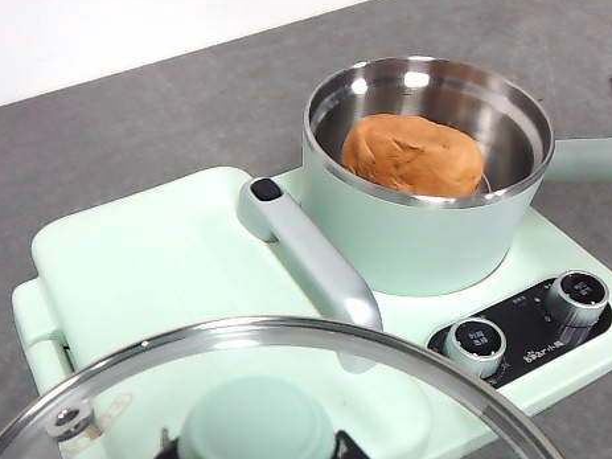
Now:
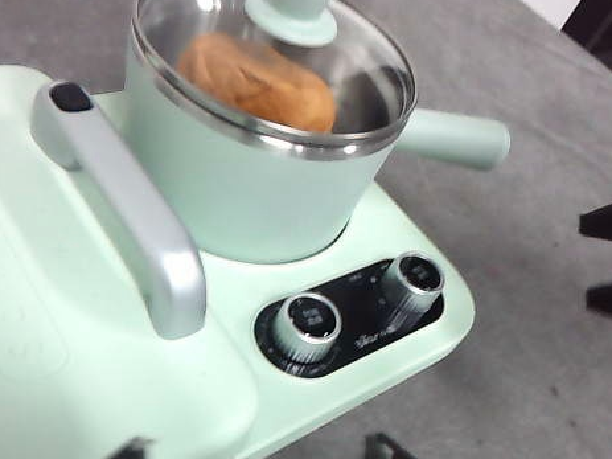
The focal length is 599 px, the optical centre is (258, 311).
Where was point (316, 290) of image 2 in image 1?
[481, 314]
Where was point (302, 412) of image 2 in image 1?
[477, 421]
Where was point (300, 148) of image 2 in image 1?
[453, 200]
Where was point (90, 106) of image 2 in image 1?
[281, 193]
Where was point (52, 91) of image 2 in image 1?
[252, 186]
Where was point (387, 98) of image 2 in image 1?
[531, 138]
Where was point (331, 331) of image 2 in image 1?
[496, 350]
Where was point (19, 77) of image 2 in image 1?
[224, 176]
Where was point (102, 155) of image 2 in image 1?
[293, 230]
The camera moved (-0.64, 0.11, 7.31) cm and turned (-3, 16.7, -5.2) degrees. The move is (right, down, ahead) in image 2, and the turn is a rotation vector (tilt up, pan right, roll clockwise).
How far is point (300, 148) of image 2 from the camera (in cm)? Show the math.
In image 1: (453, 200)
Lens distortion: small
With the camera's turn undone = (453, 200) rotated by (3, -16.7, 5.2) degrees = (283, 183)
Parallax in y = 183 − 148 = 35 px
Pixels from centre = 183 − 311 = -128 px
Depth = (focal length × move down − pixels from centre × move ahead) ÷ parallax = (599 × 0.11 − (-128) × 7.31) ÷ 35 = (65.89 − (-935.68)) ÷ 35 = 1001.57 ÷ 35 = 28.6 cm
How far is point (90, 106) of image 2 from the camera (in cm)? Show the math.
In image 1: (281, 193)
Lens distortion: small
With the camera's turn undone = (281, 193) rotated by (3, -16.7, 5.2) degrees = (115, 150)
Parallax in y = 150 − 106 = 44 px
Pixels from centre = 150 − 311 = -161 px
Depth = (focal length × move down − pixels from centre × move ahead) ÷ parallax = (599 × 0.11 − (-161) × 7.31) ÷ 44 = (65.89 − (-1176.91)) ÷ 44 = 1242.8 ÷ 44 = 28.2 cm
